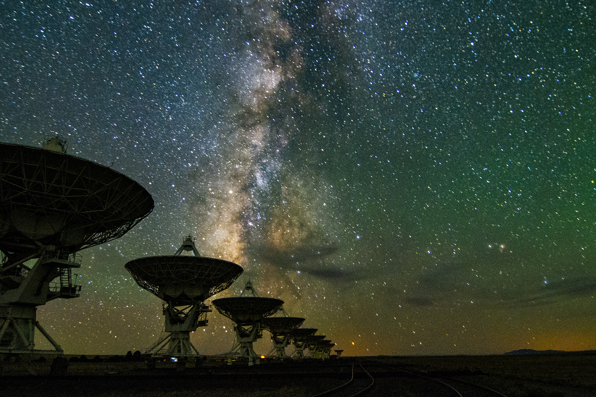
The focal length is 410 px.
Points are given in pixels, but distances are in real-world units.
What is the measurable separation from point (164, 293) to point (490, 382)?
1042 inches

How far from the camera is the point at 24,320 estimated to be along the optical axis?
2248 centimetres

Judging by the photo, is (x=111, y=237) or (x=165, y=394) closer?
(x=165, y=394)

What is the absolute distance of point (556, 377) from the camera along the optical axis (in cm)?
2756

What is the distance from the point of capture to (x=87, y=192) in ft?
74.1

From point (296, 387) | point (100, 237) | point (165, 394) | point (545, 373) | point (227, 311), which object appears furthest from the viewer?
point (227, 311)

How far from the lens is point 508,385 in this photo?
19650 mm

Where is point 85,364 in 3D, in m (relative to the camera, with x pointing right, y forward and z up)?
(-21.04, 40.72, -16.61)

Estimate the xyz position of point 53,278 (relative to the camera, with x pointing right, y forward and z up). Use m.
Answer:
(-14.11, 23.70, -4.68)

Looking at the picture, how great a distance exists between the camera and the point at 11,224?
2177 centimetres

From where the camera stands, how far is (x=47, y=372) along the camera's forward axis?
2690 centimetres

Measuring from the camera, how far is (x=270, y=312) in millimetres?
50688

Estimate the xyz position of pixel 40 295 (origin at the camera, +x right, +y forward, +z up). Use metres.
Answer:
(-14.46, 23.05, -5.50)

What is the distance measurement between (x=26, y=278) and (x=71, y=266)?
2233 millimetres

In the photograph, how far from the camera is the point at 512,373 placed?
31.9m

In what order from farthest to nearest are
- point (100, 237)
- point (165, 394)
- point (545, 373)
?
point (545, 373), point (100, 237), point (165, 394)

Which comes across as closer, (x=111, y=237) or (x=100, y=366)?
(x=111, y=237)

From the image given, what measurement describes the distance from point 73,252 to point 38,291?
8.64 ft

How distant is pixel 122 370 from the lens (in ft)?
92.4

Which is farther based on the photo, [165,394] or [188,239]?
[188,239]

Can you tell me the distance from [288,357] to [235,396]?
6477 centimetres

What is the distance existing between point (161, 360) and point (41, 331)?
1572 cm

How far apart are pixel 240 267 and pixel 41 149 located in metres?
20.7
